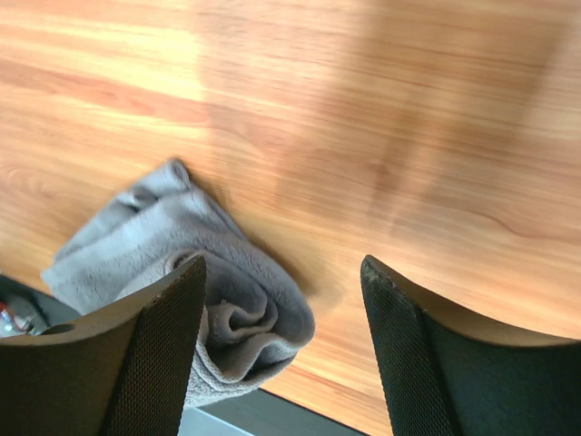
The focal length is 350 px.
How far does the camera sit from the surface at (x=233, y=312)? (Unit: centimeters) roughly 17.8 cm
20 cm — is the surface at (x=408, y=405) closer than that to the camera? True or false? true
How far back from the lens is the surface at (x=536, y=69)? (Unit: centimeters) roughly 10.3 cm
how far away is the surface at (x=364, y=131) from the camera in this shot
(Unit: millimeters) roughly 135 mm
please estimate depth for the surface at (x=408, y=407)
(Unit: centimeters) roughly 9.3 cm
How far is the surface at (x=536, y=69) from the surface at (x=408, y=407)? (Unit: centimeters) roughly 10.4 cm
